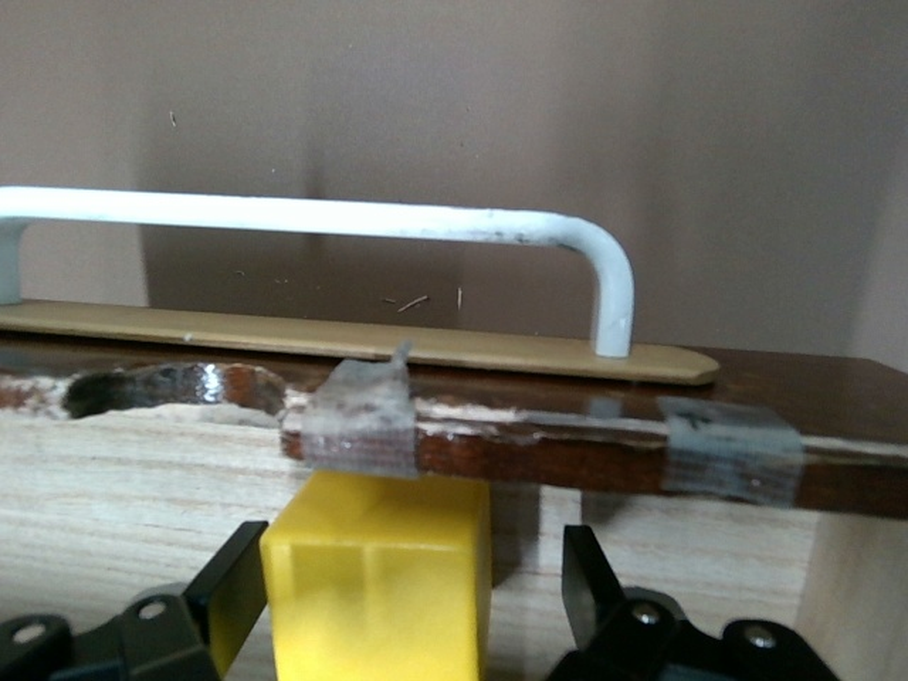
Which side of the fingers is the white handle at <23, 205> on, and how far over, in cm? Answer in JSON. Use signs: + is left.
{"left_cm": 9.3}
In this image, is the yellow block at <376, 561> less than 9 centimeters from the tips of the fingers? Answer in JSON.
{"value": true}
